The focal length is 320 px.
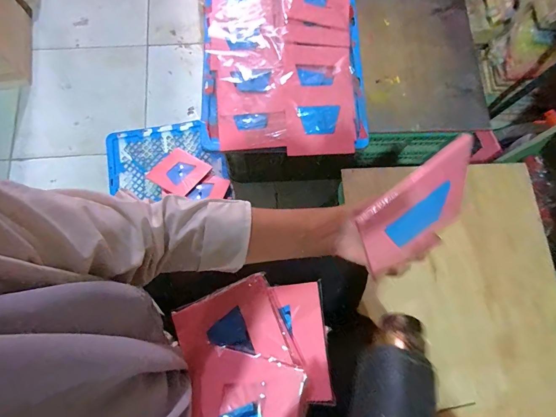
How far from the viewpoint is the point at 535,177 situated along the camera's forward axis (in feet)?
2.588

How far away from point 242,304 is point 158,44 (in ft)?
3.530

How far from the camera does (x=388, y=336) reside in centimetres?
24.2

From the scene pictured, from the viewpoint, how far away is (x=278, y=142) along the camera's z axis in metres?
0.665

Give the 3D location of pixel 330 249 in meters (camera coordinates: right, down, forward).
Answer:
(0.061, 0.048, 0.376)

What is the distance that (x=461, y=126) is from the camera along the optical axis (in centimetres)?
77.7

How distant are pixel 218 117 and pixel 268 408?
0.530 metres

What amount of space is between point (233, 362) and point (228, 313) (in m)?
0.060

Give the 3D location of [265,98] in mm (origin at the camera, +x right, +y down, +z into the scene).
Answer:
(-25, -231, 673)

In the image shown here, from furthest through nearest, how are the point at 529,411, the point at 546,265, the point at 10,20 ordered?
1. the point at 10,20
2. the point at 546,265
3. the point at 529,411

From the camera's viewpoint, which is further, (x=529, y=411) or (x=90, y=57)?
(x=90, y=57)

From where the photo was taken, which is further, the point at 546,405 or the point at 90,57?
the point at 90,57

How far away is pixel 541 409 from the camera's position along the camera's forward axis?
0.579 metres

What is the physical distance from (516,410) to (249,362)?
0.524 m

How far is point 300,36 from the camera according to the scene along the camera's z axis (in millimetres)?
684

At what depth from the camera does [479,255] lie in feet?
2.096

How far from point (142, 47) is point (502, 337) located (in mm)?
1325

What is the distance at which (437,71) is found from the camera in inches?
30.63

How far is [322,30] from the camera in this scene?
68.9 cm

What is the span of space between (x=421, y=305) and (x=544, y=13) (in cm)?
81.2

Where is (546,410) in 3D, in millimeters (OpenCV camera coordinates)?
(484, 364, 579)

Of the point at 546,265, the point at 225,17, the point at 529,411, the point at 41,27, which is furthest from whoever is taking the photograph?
the point at 41,27
